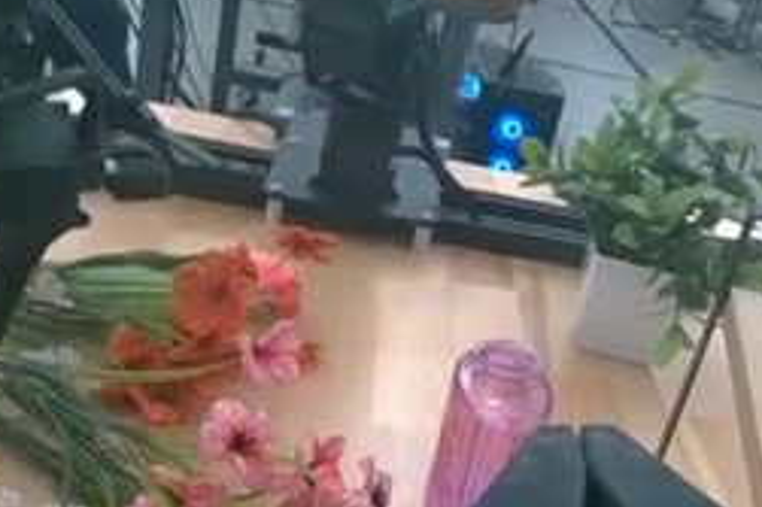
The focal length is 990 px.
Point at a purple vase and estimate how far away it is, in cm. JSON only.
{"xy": [499, 393], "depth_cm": 42.7}
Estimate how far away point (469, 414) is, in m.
0.42
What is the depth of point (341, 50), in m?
0.66
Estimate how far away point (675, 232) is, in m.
0.56
